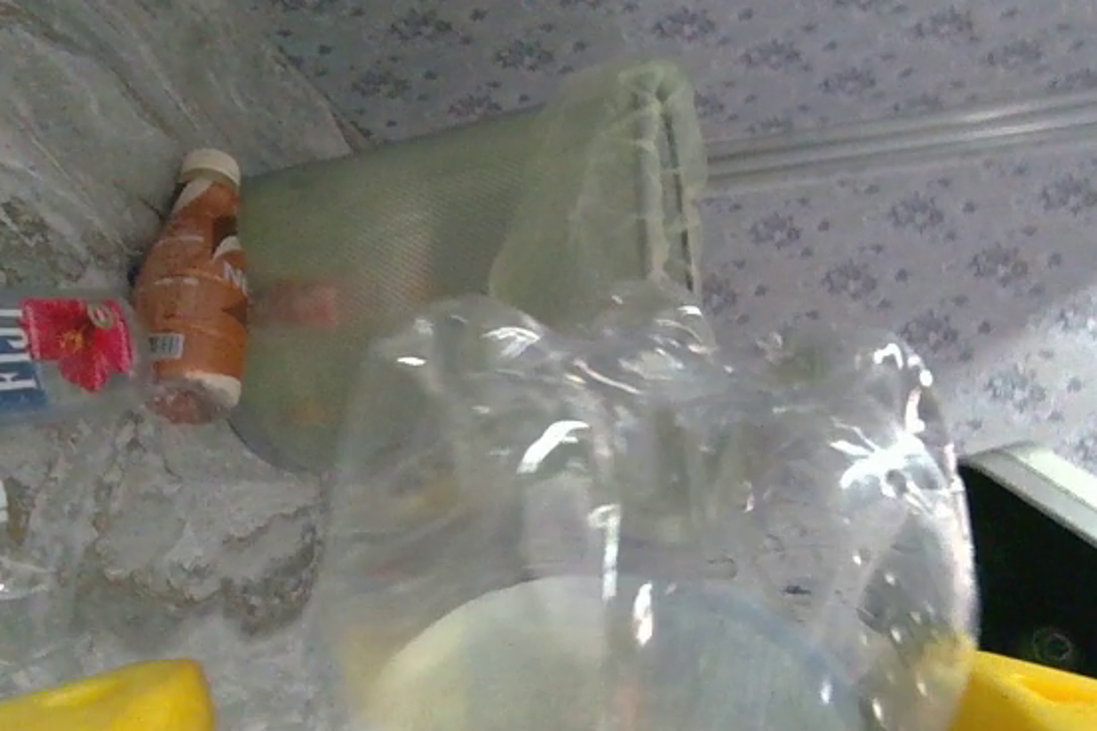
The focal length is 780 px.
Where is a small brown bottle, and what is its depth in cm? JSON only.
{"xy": [193, 306], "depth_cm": 39.8}
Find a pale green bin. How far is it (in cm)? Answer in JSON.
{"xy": [501, 227], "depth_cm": 42.1}
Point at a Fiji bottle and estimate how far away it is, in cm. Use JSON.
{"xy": [24, 346], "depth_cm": 30.0}
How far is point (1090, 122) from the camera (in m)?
0.68
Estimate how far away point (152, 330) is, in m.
0.39
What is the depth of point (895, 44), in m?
0.63
